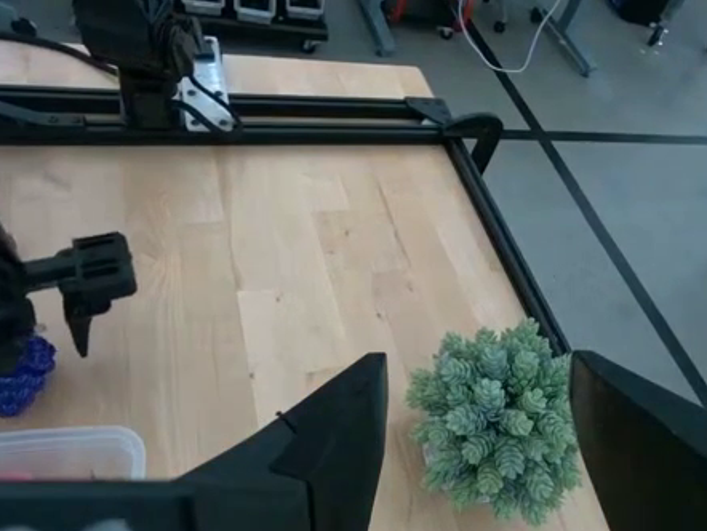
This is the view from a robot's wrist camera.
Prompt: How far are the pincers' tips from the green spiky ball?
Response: 10.6 in.

